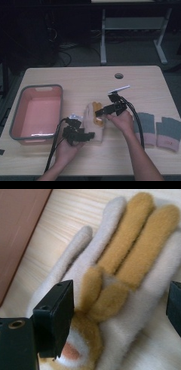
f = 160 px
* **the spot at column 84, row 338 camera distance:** 9.0 centimetres.
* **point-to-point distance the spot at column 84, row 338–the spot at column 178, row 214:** 10.0 centimetres.
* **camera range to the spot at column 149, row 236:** 11.0 centimetres.
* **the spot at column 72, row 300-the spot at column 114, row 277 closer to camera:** The spot at column 72, row 300.
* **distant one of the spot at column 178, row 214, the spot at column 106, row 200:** The spot at column 106, row 200.
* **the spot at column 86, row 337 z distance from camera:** 9.4 centimetres.
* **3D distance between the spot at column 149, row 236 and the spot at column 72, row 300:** 6.7 centimetres.
